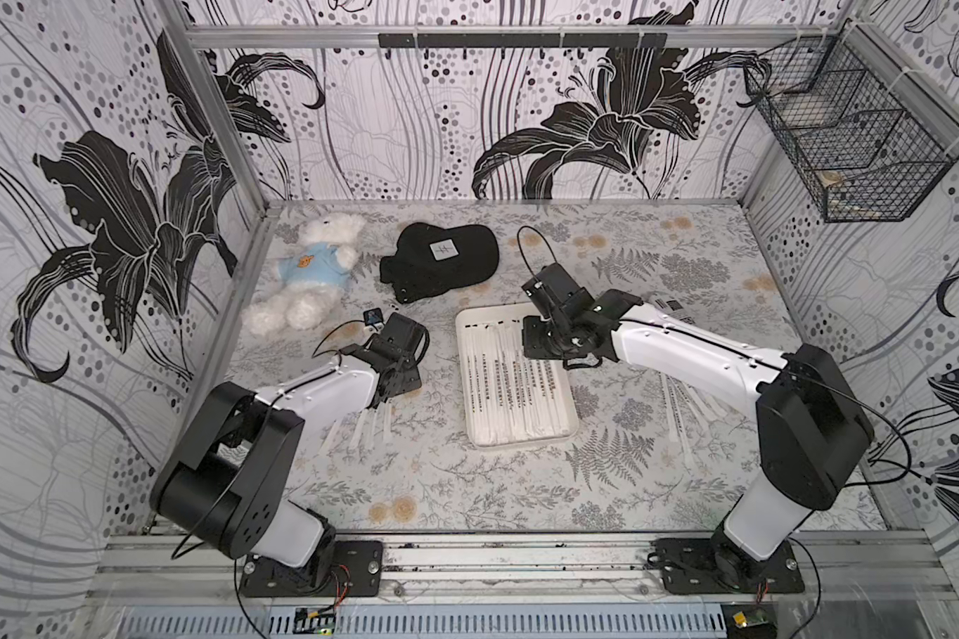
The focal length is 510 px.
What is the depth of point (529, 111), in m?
1.099
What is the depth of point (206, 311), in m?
1.059
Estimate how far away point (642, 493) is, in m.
0.821
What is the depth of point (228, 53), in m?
0.979
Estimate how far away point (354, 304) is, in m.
1.059
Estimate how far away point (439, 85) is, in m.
1.046
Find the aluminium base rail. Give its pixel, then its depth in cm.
(420, 565), 77.2 cm
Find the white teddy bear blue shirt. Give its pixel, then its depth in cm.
(314, 275), 101.8 cm
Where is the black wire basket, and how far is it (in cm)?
(861, 130), 90.6 cm
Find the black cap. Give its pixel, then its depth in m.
(427, 259), 1.087 m
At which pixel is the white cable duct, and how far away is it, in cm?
(135, 624), 72.3 cm
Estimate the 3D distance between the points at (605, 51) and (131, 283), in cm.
93.1
